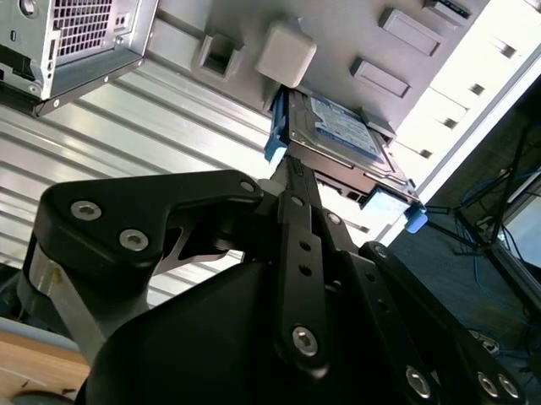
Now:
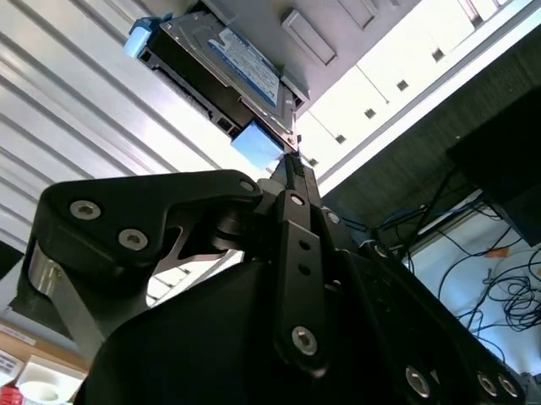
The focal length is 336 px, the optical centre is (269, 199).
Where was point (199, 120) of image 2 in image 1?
hidden
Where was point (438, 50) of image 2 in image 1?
[507, 46]
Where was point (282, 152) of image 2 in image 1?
[408, 205]
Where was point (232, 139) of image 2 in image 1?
[361, 205]
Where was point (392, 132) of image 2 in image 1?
[477, 134]
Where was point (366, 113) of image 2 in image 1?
[446, 124]
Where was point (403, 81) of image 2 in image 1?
[477, 85]
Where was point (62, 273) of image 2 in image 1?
on the gripper
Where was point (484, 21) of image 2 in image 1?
out of view
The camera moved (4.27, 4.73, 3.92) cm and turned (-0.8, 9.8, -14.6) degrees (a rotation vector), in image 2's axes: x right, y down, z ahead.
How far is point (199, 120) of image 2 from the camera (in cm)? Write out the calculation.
Match in image 1: hidden, so can't triangulate
Estimated depth ≈ 35.5 cm
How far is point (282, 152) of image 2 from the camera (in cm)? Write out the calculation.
Match in image 1: (408, 205)
Lens distortion: small
Without the rotation = (408, 205) rotated by (0.8, -9.8, 14.6) degrees = (340, 226)
Parallax in y = 226 - 152 = 74 px
Pixels from centre = 226 - 199 = 27 px
Depth = (focal length × move down - pixels from centre × move ahead) / parallax = (336 × 4.73 - 27 × 3.92) / 74 = (1589.28 - 105.84) / 74 = 1483.44 / 74 = 20.0 cm
